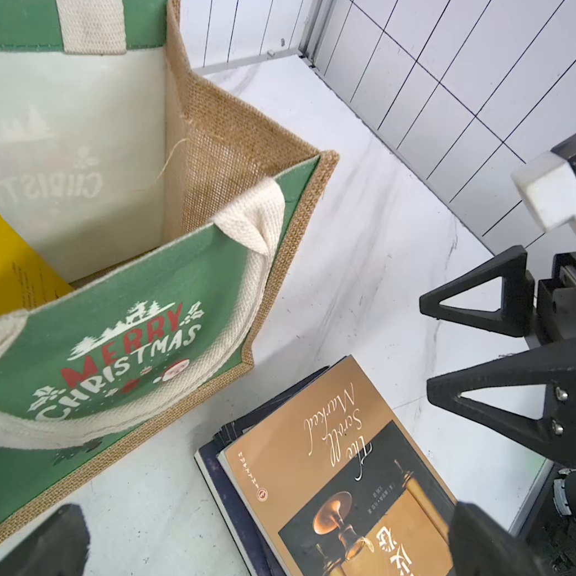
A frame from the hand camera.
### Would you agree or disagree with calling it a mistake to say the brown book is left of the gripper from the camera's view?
agree

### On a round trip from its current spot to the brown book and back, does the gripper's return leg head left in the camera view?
yes

